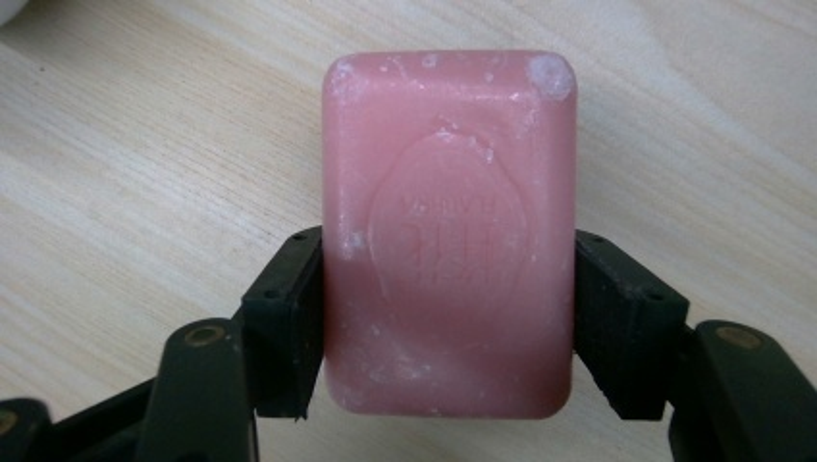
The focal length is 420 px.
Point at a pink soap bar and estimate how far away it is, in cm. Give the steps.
Location: (449, 122)
Edges: (449, 52), (449, 414)
Apparent size = 414 - 52 = 362 px
True size ≈ 7.2 cm
Depth = focal length × true size / apparent size = 420 × 7.2 / 362 = 8.4 cm
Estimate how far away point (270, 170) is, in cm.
13.4
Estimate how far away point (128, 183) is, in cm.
13.9
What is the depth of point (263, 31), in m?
0.129
